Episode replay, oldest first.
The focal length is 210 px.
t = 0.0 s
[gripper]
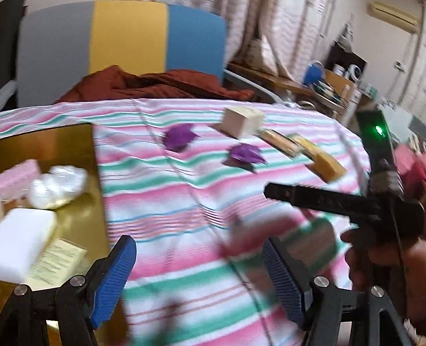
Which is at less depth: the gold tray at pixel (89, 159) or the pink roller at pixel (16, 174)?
the pink roller

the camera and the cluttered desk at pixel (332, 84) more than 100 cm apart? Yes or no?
yes

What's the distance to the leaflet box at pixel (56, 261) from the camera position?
11.3 cm

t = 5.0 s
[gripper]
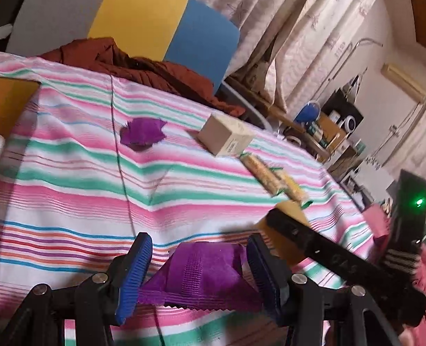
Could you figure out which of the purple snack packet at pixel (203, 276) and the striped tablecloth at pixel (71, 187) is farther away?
the striped tablecloth

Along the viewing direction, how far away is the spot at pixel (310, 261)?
25.6 cm

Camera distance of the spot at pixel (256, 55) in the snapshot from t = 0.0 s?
128.8 cm

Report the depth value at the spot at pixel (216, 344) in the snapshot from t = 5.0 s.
11.5 cm

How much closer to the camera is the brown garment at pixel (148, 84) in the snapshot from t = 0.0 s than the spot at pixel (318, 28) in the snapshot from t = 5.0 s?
57.0 cm

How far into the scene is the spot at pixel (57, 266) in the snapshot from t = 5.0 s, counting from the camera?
9.9 cm

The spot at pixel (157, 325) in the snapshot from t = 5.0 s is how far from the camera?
10.7 cm

